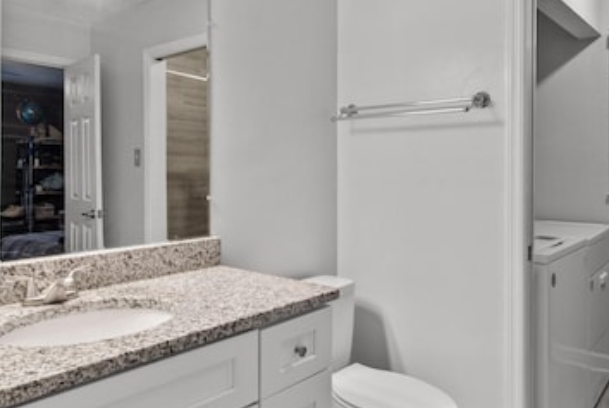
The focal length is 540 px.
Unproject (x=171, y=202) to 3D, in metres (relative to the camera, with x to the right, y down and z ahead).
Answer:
(-0.45, -0.01, 1.78)

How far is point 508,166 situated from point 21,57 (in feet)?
5.30

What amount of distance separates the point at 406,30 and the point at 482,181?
70cm

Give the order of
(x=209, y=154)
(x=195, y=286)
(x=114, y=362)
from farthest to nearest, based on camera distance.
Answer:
(x=209, y=154)
(x=195, y=286)
(x=114, y=362)

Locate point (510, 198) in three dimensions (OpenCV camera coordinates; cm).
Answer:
(73, -2, 196)

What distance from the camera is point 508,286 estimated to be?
1978mm

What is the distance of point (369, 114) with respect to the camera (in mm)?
2290

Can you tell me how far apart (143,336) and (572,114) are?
10.3ft

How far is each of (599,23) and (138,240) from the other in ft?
9.72

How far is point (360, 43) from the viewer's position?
236cm

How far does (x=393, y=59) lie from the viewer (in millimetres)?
2255

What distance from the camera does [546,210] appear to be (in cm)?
349

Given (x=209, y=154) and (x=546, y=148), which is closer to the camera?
(x=209, y=154)

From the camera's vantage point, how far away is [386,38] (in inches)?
89.5

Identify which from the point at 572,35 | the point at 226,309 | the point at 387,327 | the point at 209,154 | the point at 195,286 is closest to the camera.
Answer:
the point at 226,309

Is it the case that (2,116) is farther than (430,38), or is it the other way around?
(430,38)

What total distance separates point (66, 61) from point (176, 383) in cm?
99

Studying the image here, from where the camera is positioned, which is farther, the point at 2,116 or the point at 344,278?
the point at 344,278

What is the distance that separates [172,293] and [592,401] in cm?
226

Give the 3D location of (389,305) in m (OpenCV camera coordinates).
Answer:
(0.36, 0.43, 2.32)

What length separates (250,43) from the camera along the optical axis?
2017 millimetres

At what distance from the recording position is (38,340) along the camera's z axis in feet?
4.07

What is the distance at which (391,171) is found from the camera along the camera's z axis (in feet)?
7.48
